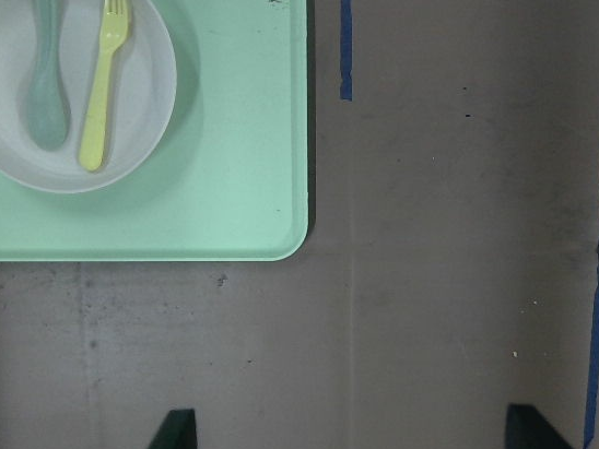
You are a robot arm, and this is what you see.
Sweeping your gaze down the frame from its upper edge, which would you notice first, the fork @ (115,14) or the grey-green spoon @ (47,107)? the fork
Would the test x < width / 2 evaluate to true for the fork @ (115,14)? yes
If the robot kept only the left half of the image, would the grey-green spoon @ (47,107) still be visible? yes
